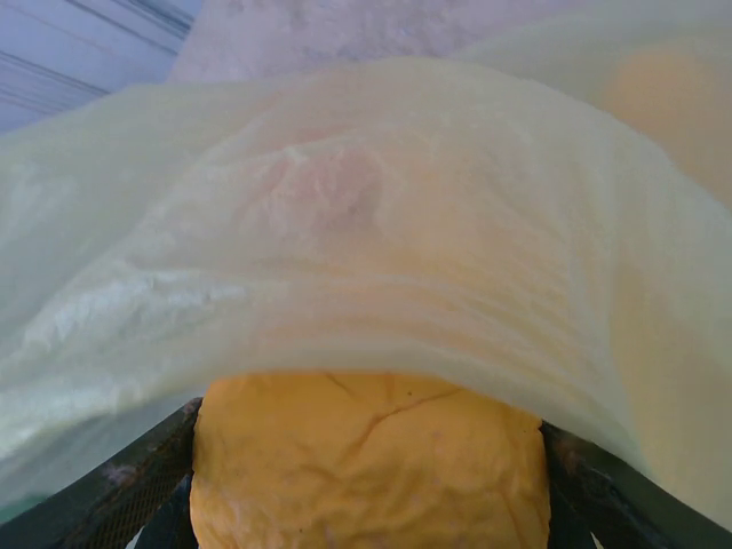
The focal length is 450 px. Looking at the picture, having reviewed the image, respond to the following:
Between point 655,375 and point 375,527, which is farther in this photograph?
point 655,375

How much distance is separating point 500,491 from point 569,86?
20.7 cm

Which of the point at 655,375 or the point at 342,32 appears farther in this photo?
the point at 342,32

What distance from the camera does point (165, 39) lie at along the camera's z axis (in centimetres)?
49.2

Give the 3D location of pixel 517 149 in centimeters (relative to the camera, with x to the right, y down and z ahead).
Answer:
(6.4, -5.1, 18.6)

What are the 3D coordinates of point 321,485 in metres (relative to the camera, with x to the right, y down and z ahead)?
(-0.007, 0.034, 0.072)

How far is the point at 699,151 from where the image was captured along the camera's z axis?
0.187 metres

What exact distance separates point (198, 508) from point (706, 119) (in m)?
0.228

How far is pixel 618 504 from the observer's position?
62mm

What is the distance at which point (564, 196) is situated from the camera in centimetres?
17.5

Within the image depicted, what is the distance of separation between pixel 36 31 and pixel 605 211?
522 mm

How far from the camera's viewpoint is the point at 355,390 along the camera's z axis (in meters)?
0.083

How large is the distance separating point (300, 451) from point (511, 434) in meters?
0.038

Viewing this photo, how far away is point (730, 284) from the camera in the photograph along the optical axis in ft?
0.531

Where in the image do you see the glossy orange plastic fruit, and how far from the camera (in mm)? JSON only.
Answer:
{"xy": [366, 463], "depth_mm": 73}

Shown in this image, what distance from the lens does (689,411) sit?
17.2cm

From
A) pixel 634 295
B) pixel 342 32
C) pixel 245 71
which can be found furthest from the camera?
pixel 245 71

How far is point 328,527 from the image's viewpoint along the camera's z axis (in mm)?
70
